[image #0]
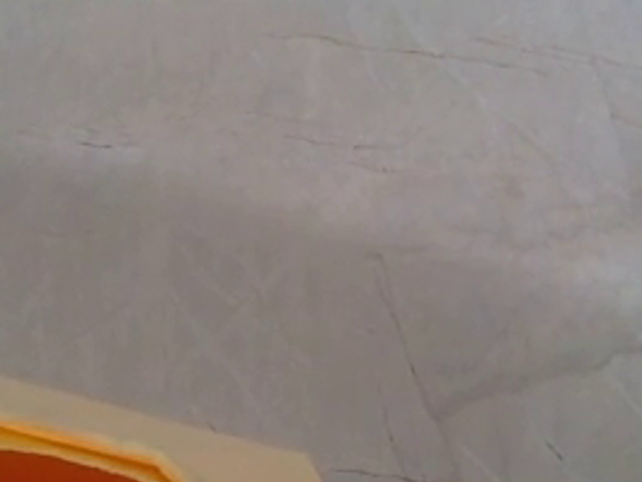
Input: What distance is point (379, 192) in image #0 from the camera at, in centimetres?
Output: 23.6 cm
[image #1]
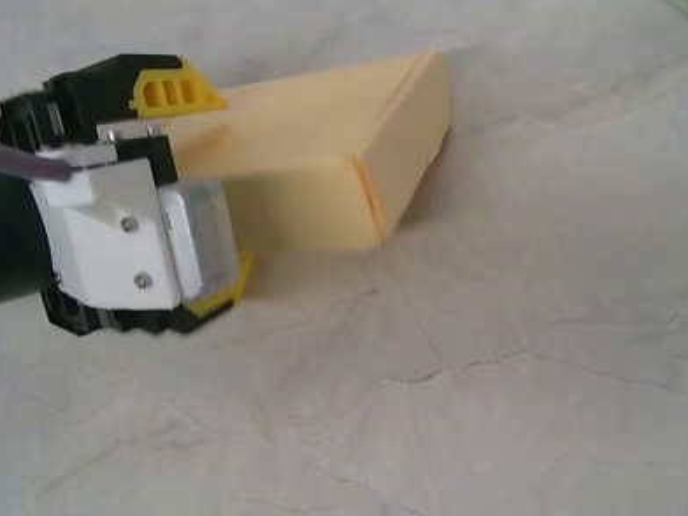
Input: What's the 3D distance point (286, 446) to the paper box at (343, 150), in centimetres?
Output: 14.5 cm
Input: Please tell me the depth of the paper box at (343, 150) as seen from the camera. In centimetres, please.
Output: 28.6 cm
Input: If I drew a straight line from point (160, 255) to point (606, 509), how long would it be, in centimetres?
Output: 19.1 cm
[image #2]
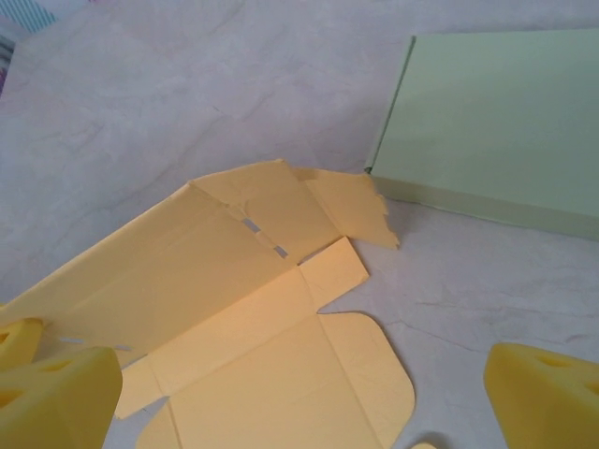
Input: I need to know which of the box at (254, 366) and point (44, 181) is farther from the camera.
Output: Point (44, 181)
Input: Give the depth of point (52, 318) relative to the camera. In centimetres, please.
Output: 20.5 cm
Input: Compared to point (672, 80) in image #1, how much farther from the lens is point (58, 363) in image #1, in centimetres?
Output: 12.0 cm
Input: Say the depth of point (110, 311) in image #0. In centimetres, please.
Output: 22.5 cm
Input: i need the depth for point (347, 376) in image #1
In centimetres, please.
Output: 33.1 cm
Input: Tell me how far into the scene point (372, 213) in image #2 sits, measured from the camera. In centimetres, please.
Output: 22.9 cm
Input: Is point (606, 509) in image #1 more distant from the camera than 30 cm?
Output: No
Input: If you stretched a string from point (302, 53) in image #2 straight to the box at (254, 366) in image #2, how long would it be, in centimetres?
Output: 27.8 cm
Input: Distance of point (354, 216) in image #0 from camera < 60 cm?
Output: Yes
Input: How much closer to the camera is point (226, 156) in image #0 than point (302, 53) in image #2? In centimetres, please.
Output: 9.7 cm
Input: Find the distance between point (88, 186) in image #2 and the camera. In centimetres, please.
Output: 45.5 cm
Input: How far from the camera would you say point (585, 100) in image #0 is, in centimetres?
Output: 24.5 cm
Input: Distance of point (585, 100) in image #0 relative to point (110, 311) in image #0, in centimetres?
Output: 12.7 cm
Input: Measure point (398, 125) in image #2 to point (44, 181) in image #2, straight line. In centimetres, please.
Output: 49.7 cm
